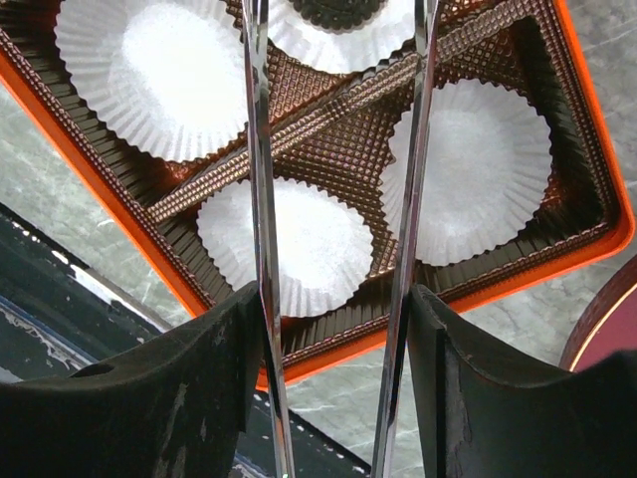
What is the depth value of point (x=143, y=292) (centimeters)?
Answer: 29.2
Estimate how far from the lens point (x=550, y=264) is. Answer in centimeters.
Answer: 18.6
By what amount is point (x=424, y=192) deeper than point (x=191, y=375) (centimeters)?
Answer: 14.1
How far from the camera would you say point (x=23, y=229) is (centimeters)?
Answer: 28.4
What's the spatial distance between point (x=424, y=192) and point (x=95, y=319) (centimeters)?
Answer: 23.7
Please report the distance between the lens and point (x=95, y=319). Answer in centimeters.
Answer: 30.6
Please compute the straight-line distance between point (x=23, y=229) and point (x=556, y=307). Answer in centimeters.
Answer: 33.4
